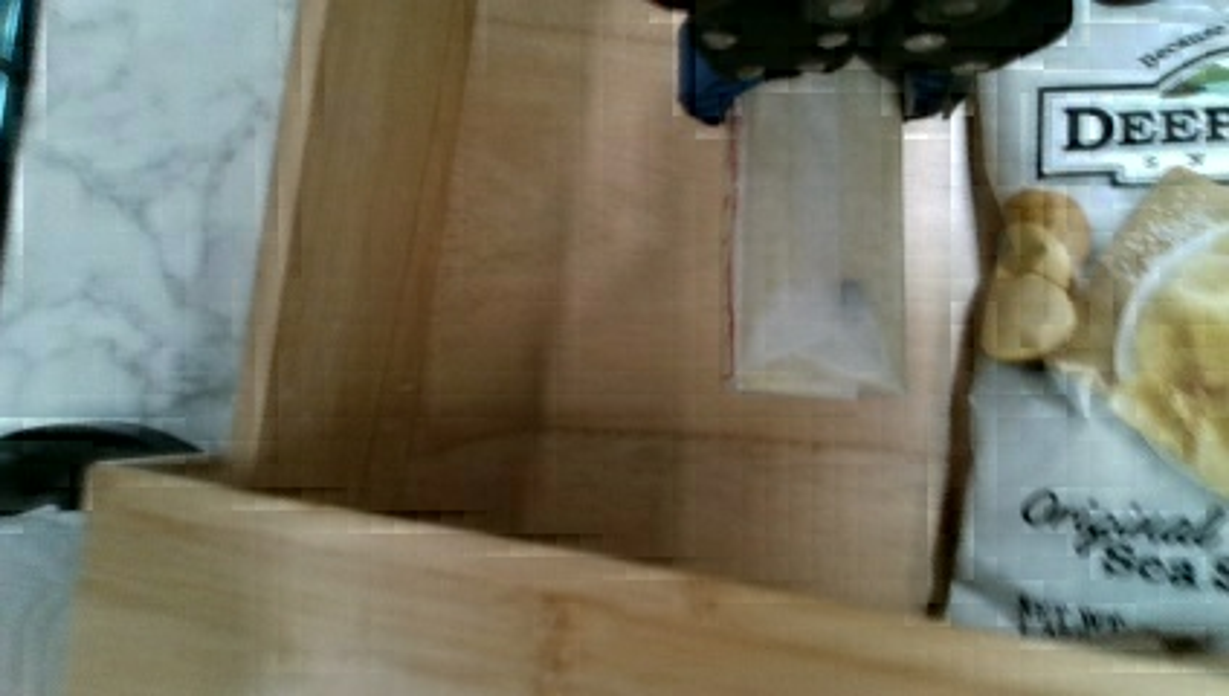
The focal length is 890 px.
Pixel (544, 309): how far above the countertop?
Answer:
31 mm
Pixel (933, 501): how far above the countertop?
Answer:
32 mm
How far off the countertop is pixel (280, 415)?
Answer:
107 mm
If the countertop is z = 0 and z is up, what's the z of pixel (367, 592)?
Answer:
130 mm
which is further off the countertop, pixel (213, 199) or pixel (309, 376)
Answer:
pixel (309, 376)
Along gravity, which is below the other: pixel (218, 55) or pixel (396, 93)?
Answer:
pixel (218, 55)
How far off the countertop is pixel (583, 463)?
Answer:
32 mm
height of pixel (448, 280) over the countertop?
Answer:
32 mm
